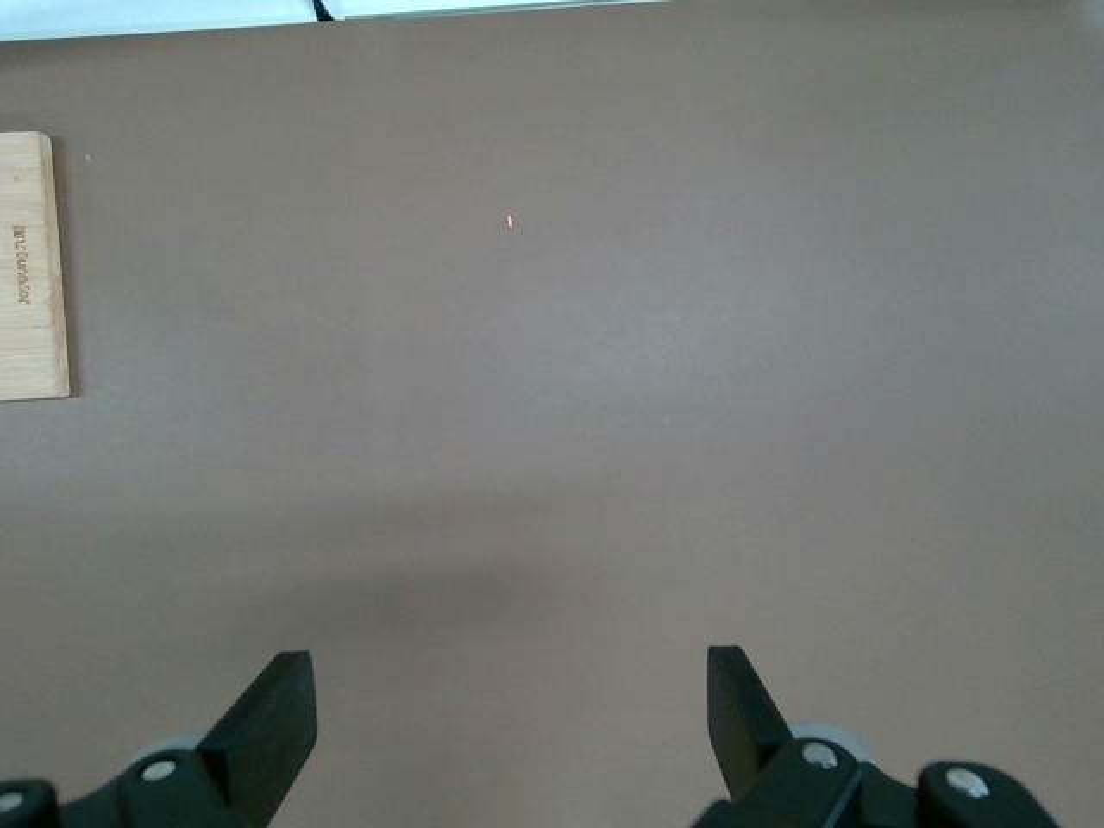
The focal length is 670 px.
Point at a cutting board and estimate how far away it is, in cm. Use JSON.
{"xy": [31, 309], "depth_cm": 59.6}
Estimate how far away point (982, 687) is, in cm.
61.4
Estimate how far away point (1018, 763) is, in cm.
61.5
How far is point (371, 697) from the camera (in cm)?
61.5
